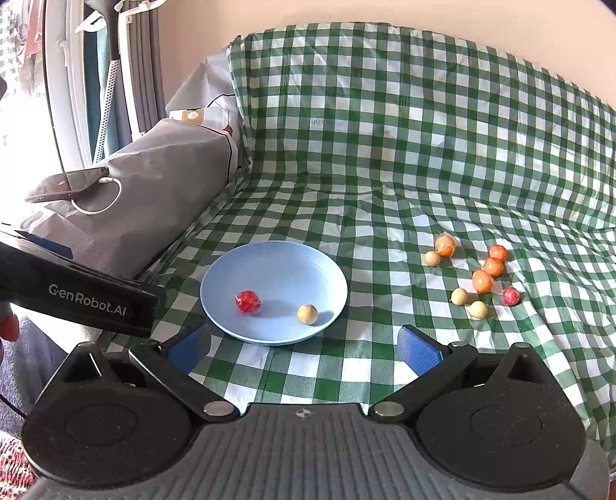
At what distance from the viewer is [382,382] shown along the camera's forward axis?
29.5cm

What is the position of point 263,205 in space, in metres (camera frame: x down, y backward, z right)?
(-0.111, -0.602, -0.087)

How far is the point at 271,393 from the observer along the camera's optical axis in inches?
11.26

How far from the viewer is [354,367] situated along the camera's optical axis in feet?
1.027

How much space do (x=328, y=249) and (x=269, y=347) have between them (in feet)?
0.706

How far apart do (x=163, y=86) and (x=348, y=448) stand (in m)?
1.235

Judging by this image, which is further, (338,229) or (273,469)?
(338,229)

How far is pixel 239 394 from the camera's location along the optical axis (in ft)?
0.925

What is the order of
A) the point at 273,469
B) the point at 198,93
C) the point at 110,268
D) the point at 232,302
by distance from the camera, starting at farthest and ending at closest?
the point at 198,93 → the point at 232,302 → the point at 110,268 → the point at 273,469

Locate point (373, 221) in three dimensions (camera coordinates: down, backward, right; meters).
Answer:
(-0.073, -0.557, 0.136)

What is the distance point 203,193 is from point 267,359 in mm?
357

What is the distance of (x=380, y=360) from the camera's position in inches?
12.53

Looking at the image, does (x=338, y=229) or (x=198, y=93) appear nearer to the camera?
(x=338, y=229)

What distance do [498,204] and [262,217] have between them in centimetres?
60.1

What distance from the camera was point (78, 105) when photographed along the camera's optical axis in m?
0.714

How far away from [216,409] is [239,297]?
31.0 centimetres

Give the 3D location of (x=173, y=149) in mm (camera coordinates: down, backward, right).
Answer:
(-199, -459, -238)

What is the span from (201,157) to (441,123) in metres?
0.552

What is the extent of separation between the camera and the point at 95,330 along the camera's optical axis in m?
0.282

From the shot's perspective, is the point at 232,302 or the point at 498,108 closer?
the point at 232,302

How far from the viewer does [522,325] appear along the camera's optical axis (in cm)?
34.7

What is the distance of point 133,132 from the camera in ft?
2.452

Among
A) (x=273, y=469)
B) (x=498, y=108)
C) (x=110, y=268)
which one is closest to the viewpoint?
(x=273, y=469)
